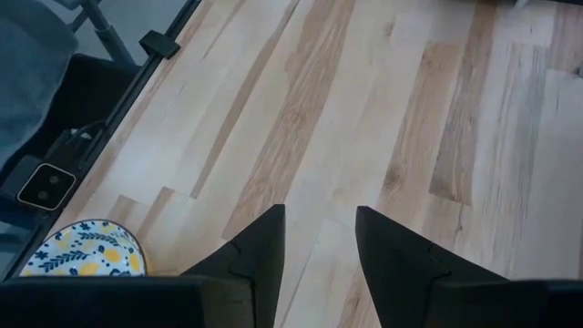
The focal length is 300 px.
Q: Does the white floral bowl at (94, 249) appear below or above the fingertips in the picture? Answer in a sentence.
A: In the picture, the white floral bowl at (94, 249) is below the fingertips.
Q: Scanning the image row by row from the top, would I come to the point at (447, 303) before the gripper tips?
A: No.
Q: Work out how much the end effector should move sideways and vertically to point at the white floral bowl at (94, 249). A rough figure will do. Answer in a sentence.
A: Adjust 0.20 m left and 0.12 m down.
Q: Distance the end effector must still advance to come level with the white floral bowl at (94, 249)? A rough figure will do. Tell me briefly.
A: 0.14 m or so.
